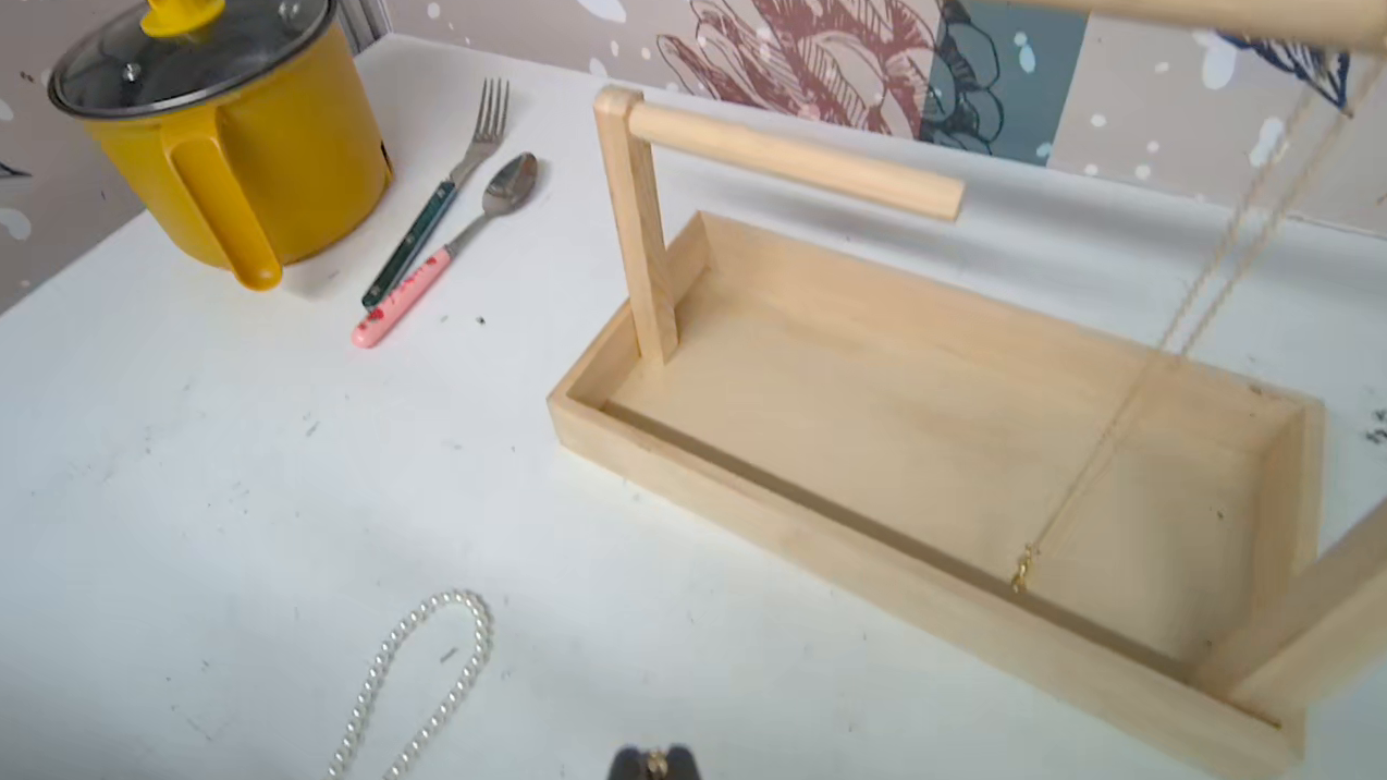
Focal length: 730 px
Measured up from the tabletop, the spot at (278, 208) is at 4.6 centimetres.
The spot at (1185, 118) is 2.7 centimetres above the tabletop.
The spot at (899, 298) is 2.5 centimetres above the tabletop.
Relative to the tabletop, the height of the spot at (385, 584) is 0.0 centimetres.
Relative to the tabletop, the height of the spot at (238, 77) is 12.3 centimetres.
